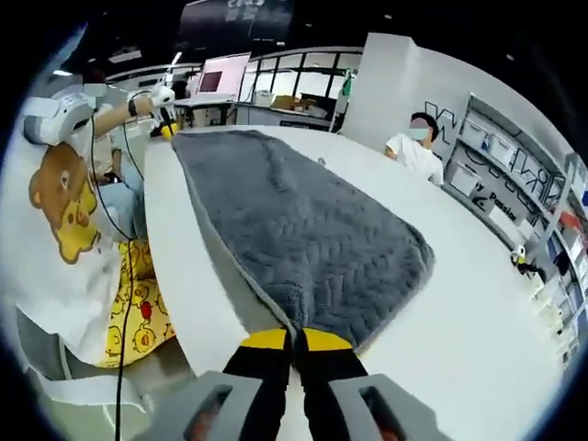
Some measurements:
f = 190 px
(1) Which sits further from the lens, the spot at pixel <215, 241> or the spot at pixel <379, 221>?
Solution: The spot at pixel <379, 221> is more distant.
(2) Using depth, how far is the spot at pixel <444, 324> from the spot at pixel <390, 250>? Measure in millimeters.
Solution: They're about 110 mm apart.
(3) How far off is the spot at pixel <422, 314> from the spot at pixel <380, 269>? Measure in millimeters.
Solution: About 68 mm.
